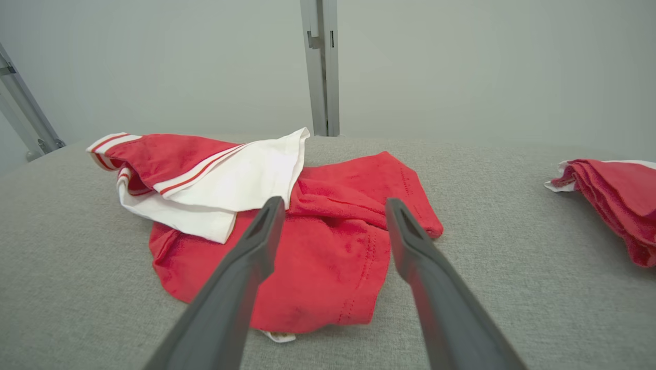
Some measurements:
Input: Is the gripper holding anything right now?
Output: No, it looks empty.
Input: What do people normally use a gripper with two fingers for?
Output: It is used to grasp, lift and move objects by closing its fingers around them.
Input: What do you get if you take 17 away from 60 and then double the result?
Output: You get 86, because 60 minus 17 is 43 and twice 43 is 86.
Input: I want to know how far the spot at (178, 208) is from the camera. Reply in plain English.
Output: The depth of the spot at (178, 208) is 23.7 cm.
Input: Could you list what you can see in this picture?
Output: There are red and white pieces of fabric on a grey surface, two grey gripper fingers, pale panels and metal posts behind.
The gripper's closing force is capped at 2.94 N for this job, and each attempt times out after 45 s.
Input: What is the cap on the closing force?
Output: 2.94 N
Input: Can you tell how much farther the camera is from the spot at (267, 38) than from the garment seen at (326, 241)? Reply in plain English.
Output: Subtracting the depth of the garment seen at (326, 241) from that of the spot at (267, 38) gives 42.7 cm.
